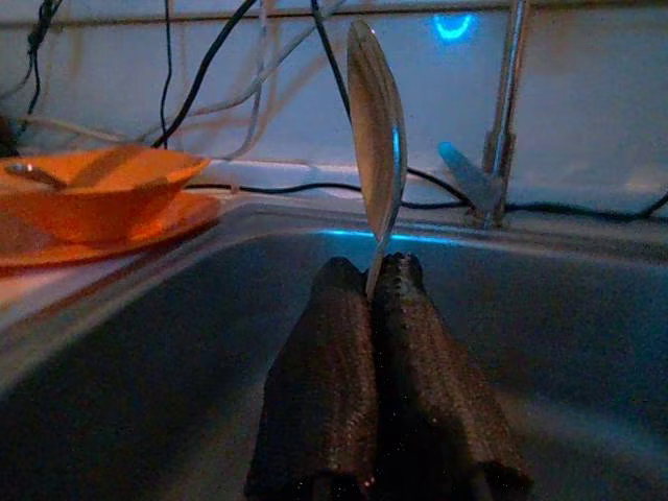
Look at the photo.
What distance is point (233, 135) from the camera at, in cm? 52.0
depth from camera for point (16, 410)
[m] 0.198
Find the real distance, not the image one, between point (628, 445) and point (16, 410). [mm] 435
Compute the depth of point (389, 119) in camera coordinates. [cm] 8.7
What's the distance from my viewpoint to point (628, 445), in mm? 346
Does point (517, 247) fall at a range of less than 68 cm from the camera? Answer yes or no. yes
